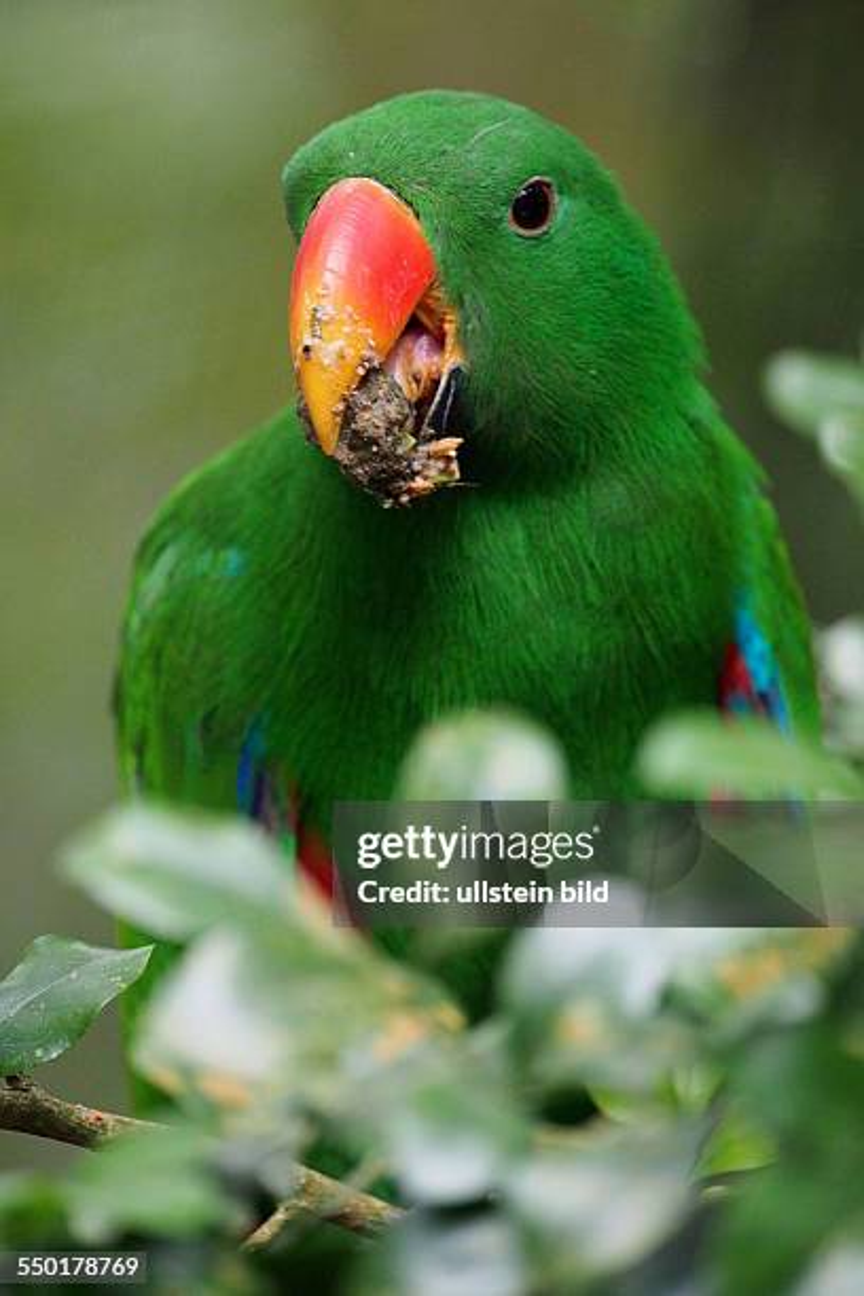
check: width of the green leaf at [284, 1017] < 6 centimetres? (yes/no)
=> Yes
